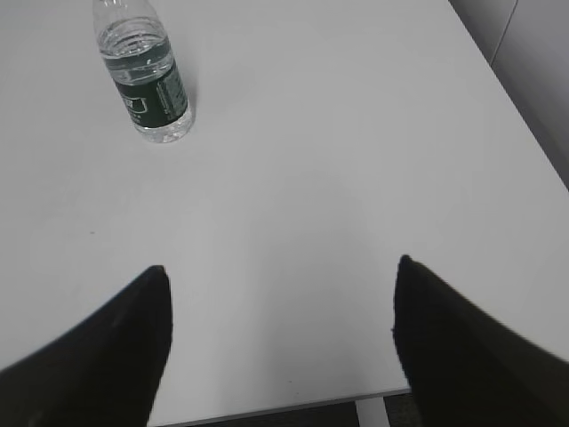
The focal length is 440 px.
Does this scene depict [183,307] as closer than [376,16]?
Yes

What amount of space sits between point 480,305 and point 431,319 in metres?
0.277

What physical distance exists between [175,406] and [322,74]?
368mm

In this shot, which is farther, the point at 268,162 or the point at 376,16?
the point at 376,16

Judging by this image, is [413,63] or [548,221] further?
[413,63]

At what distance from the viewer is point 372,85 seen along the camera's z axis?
489 mm

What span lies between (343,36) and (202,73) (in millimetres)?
180

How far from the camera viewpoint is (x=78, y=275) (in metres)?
0.367

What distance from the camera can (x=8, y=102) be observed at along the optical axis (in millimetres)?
491

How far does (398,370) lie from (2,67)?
21.60 inches

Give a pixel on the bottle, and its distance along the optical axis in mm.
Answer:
(145, 76), 379 mm

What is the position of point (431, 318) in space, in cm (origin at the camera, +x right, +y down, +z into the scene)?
(3.2, 2.7, 9.8)

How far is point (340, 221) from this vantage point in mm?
388

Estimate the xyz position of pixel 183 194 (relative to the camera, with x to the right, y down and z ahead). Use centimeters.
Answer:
(-9.7, -0.3, 41.1)

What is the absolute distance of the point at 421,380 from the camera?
0.101m

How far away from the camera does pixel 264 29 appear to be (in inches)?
21.82

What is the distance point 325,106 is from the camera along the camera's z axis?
0.473m

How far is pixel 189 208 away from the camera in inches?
15.81
